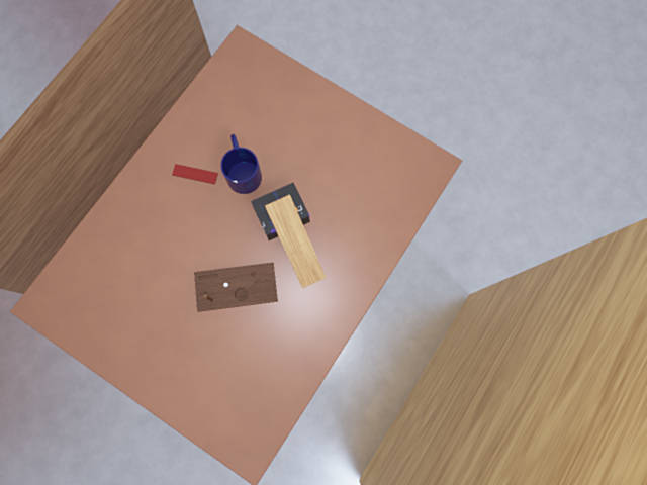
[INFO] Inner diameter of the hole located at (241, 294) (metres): 0.03
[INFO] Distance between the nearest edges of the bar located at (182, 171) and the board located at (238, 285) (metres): 0.18
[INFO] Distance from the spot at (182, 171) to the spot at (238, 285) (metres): 0.26
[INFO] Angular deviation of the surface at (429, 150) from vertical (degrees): 90
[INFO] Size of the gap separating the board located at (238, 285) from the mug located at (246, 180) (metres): 0.15
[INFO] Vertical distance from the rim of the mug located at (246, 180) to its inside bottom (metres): 0.07
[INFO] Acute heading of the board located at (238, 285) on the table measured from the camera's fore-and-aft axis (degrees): 78
